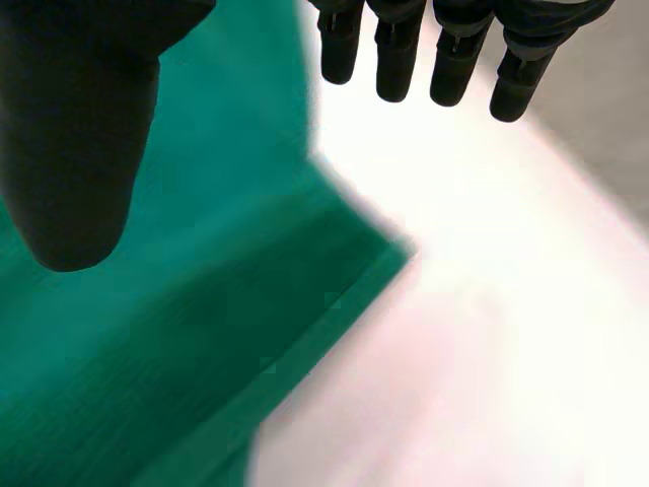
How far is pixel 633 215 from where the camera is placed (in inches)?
22.54

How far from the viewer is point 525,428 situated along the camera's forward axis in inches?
10.10

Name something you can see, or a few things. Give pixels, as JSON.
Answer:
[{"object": "towel", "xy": [152, 336]}]

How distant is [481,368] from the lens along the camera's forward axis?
10.61 inches

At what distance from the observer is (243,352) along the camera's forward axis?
8.15 inches

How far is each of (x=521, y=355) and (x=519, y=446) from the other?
0.222ft

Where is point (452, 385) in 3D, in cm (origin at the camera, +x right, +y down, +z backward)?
(8.4, 9.2, -25.2)

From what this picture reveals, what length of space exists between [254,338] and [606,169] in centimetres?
61.0

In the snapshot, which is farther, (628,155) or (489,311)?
(628,155)

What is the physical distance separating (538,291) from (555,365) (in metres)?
0.071

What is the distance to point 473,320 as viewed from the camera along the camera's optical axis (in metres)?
0.292

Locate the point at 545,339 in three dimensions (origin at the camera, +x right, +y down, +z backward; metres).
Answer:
(0.178, 0.079, -0.315)

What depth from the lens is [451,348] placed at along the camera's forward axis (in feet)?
0.882

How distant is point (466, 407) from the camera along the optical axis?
247mm

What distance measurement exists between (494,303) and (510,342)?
0.032m

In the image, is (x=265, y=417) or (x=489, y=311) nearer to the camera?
(x=265, y=417)

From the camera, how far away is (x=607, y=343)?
1.149 feet

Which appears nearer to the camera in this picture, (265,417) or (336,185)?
(265,417)
